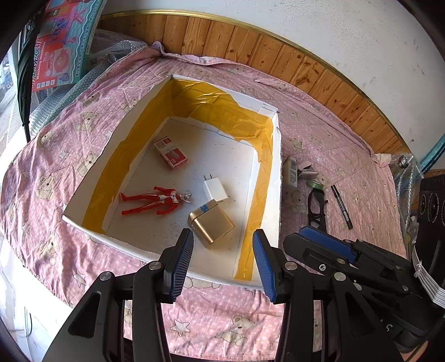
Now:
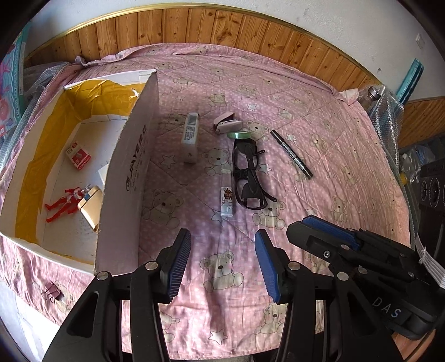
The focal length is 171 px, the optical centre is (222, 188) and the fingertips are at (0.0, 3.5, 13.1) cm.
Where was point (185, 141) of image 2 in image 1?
[290, 182]
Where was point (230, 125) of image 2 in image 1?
[310, 174]
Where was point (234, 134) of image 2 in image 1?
[312, 183]
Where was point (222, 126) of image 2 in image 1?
[305, 173]
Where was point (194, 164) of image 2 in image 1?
[284, 200]
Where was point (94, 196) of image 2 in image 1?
[213, 210]
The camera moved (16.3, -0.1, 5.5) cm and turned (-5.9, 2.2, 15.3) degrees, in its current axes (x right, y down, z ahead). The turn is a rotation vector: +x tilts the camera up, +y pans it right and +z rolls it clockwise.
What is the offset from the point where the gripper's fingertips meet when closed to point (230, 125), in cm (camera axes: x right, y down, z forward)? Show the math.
In image 1: (310, 174)
Lens distortion: too large to triangulate
Depth ~ 33.0 cm
Right of the camera ~ 1.6 cm
Down from the camera ~ -12.8 cm
Offset = (right, down, depth) - fingertips = (1.6, -12.8, 33.0) - (0.0, 3.5, 13.1) = (1.6, -16.3, 19.9) cm
Would the fingertips close on that exact spot? no
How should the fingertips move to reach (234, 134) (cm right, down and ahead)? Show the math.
In image 1: (312, 183)
Lens distortion: too large to triangulate
Depth ~ 30.9 cm
Right of the camera ~ 2.2 cm
Down from the camera ~ -10.1 cm
Offset = (right, down, depth) - fingertips = (2.2, -10.1, 30.9) - (0.0, 3.5, 13.1) = (2.2, -13.6, 17.8) cm
Would the fingertips close on that exact spot? no
